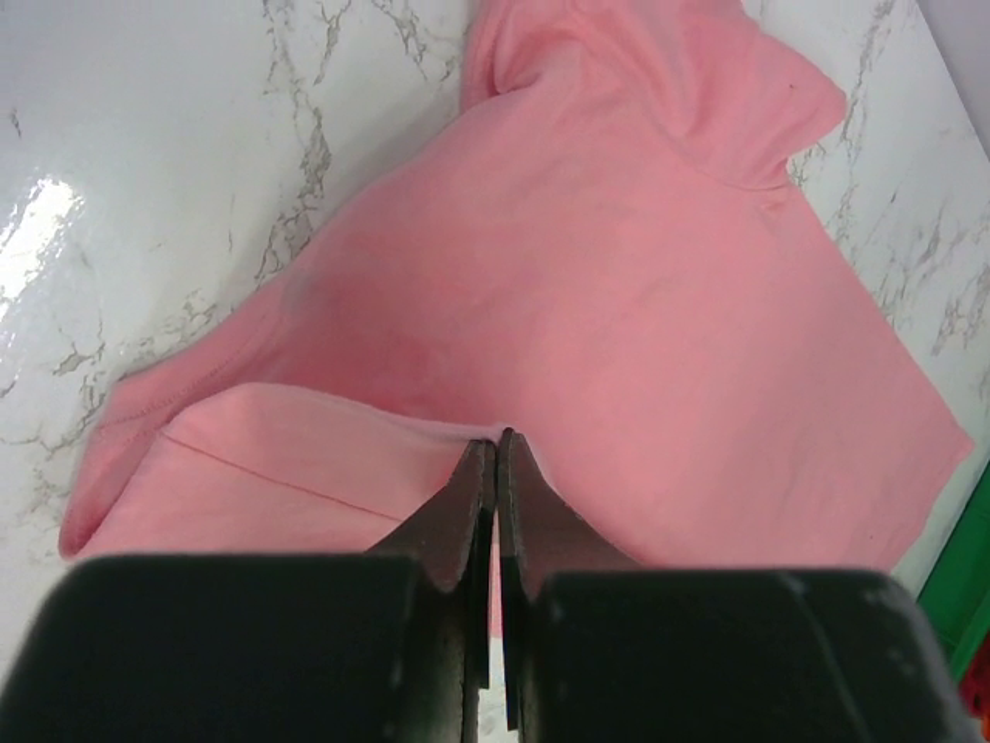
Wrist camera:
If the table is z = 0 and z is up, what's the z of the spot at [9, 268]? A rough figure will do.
0 centimetres

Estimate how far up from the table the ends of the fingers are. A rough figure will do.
14 centimetres

